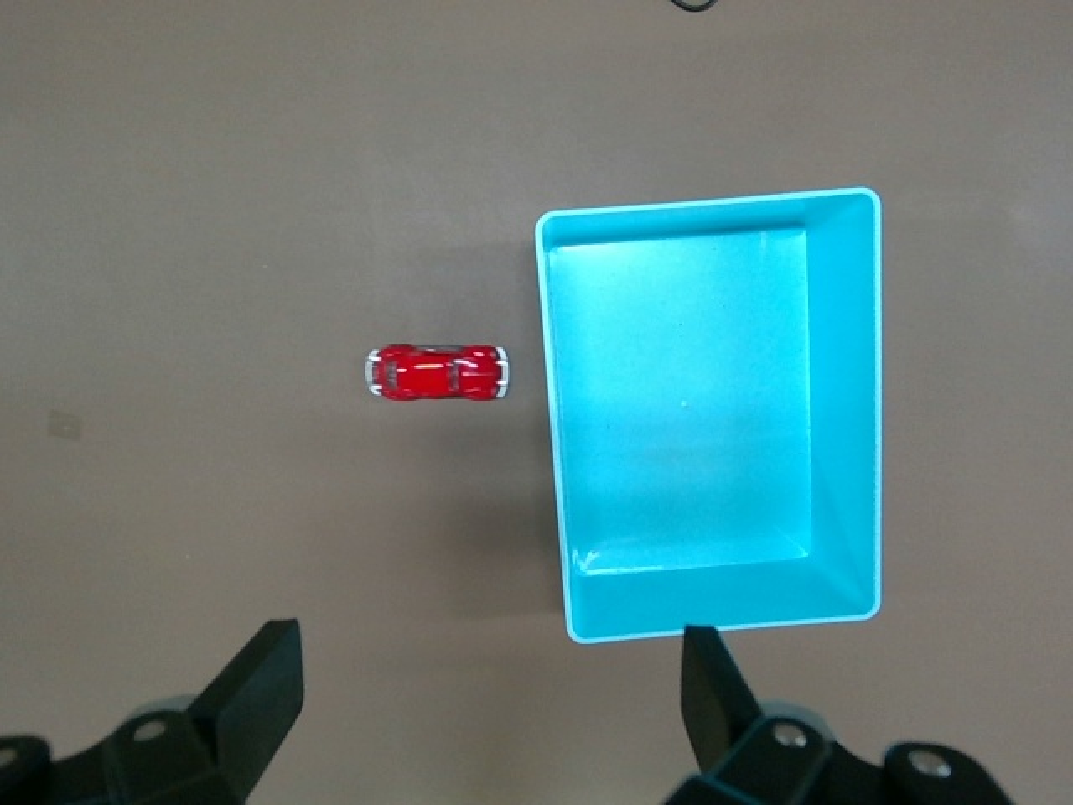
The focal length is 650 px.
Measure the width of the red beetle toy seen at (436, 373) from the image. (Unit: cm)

4.0

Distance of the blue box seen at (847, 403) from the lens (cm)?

50.3

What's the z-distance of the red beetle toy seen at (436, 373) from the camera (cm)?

50.3

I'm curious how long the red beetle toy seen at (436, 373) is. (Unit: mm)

117

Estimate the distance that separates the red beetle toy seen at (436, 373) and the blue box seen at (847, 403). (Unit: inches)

12.6

